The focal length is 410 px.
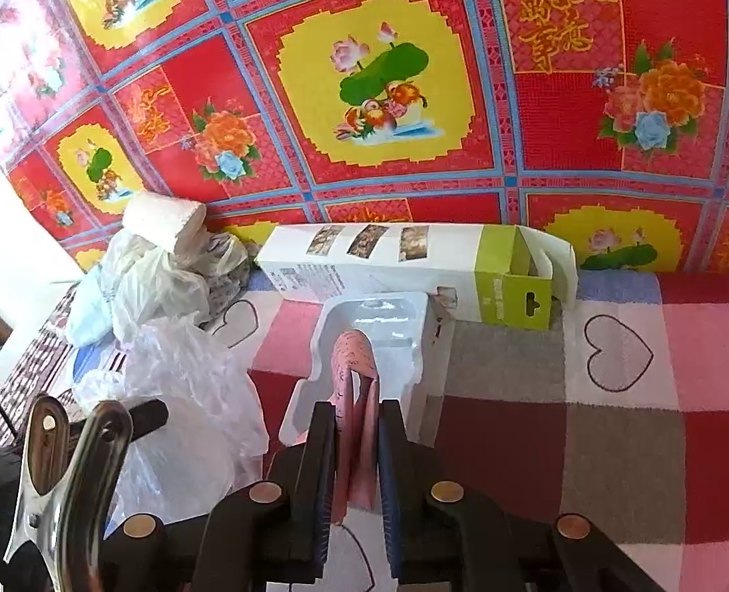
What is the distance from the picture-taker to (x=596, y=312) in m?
0.24

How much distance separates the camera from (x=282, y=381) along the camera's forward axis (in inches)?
10.77

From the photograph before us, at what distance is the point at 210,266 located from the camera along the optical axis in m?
0.30

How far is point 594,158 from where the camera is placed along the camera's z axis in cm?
21.2

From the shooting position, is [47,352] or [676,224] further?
[47,352]

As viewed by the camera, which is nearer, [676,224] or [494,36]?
[494,36]

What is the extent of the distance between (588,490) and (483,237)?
0.16 m

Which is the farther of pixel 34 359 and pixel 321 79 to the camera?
pixel 34 359

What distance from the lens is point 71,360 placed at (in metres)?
0.37

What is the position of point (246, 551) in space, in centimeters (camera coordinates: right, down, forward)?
(-2.0, 4.4, 5.9)

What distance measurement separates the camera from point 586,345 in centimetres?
22.3

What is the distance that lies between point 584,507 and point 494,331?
4.89 inches

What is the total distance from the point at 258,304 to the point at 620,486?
0.29 meters

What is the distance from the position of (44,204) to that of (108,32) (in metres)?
0.30

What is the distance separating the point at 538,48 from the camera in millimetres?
175

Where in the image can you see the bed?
(624, 426)

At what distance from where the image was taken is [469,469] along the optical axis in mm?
197

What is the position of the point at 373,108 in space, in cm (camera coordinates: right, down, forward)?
(0.6, -11.5, 23.4)
